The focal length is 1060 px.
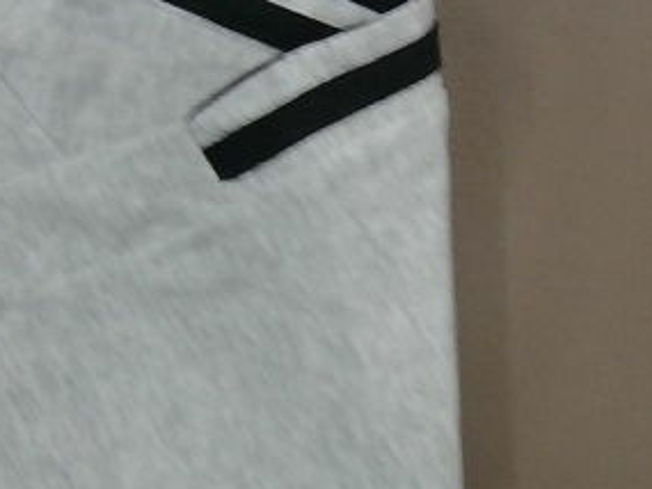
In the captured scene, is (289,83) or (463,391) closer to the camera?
(289,83)

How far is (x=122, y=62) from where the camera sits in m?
0.31

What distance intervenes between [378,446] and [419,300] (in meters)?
0.04

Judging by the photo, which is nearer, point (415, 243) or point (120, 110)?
point (415, 243)

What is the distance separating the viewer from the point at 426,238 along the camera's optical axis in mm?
283

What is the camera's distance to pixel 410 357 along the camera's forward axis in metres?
0.29

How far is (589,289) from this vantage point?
296 millimetres

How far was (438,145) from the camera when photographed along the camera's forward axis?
28.1cm

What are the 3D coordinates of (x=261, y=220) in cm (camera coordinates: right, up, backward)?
(-1.7, 0.7, -29.1)

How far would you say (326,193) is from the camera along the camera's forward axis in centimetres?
28.2

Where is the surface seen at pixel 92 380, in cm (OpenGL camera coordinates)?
(-6.6, -3.9, -30.9)

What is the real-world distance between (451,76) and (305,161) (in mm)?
53

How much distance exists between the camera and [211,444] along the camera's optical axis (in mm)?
304

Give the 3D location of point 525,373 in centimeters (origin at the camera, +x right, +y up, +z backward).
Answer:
(5.7, -3.7, -29.9)

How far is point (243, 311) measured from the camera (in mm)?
302

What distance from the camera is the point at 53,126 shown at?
1.018 feet

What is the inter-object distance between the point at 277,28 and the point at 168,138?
45mm

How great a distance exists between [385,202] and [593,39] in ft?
0.26

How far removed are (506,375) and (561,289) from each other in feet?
0.10

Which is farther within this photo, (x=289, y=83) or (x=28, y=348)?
(x=28, y=348)

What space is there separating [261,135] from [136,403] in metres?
0.09
